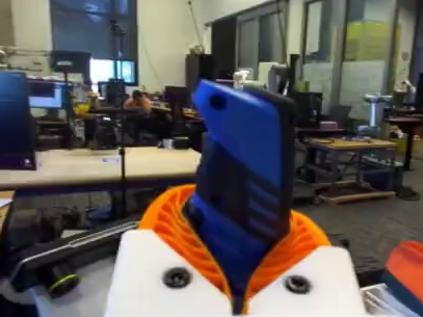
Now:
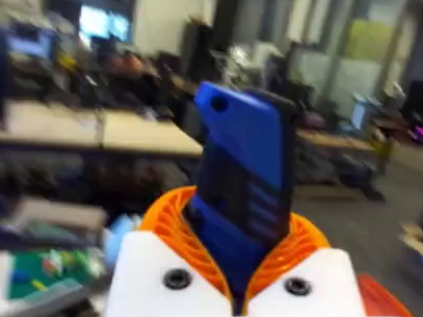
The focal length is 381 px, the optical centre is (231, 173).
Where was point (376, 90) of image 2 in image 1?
[386, 88]
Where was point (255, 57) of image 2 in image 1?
[258, 75]
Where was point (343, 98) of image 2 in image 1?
[353, 100]
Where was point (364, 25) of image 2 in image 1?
[360, 26]
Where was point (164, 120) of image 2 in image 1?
[181, 147]
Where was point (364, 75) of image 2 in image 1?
[370, 75]
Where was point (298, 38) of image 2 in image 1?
[298, 50]
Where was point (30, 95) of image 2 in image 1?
[53, 145]
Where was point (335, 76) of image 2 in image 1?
[341, 81]
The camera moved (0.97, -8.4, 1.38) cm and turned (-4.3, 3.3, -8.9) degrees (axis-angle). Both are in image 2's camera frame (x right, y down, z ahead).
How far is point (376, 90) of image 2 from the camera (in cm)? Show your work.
Same point in image 1: (386, 88)
Lens distortion: small
Corrected for the turn = (386, 88) rotated by (4.3, -3.3, 8.9) degrees = (377, 83)
Disparity in y = 83 − 90 = -7 px, too small to triangulate
Depth by eye ≈ 368.7 cm
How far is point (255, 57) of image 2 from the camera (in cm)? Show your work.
Same point in image 1: (258, 75)
Lens distortion: small
Corrected for the turn = (258, 75) rotated by (4.3, -3.3, 8.9) degrees = (254, 48)
Disparity in y = 48 − 57 = -9 px, too small to triangulate
Depth by eye ≈ 424.4 cm
